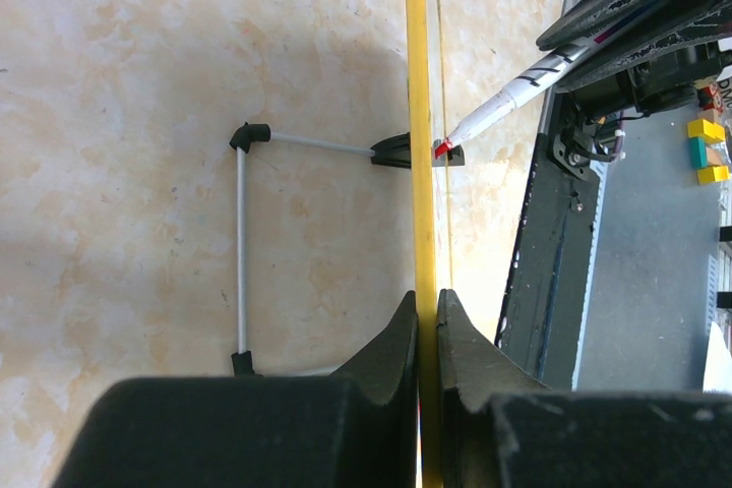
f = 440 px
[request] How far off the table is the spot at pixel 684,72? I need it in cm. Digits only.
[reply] 13.2
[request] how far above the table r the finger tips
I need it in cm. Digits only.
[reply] 15.5
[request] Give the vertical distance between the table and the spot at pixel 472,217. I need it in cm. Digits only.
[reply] 0.0
